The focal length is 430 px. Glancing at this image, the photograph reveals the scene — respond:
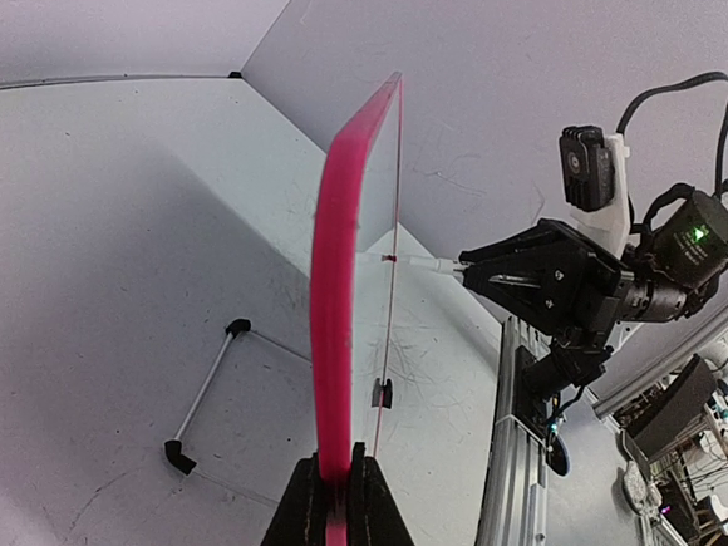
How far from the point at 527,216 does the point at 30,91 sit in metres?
0.78

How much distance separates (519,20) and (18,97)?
746mm

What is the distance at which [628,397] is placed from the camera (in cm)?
77.4

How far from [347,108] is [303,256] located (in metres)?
0.38

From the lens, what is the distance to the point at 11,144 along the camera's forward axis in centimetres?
30.5

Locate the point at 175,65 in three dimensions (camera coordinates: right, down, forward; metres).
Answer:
(-0.317, -0.349, 0.614)

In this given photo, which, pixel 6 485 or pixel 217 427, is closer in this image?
pixel 6 485

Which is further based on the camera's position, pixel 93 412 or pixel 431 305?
pixel 431 305

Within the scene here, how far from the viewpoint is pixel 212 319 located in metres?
0.36

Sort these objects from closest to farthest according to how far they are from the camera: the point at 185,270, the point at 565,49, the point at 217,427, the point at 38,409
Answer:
the point at 38,409
the point at 217,427
the point at 185,270
the point at 565,49

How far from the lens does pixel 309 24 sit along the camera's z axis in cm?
71.9

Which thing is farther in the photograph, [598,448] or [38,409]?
[598,448]

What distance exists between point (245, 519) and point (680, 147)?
817 mm

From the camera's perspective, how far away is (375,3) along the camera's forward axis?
66.9 cm

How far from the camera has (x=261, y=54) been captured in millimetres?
768

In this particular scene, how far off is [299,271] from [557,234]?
299 millimetres

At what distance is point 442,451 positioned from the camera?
1.431ft

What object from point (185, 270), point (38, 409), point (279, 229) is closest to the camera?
point (38, 409)

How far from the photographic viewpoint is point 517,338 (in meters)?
0.74

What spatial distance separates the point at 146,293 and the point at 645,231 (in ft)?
1.36

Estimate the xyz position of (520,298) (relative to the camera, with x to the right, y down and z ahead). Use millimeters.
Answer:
(109, 18, 285)

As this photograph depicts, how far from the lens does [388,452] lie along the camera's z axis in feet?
1.26

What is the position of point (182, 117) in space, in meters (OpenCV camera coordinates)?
(-0.255, -0.219, 0.539)
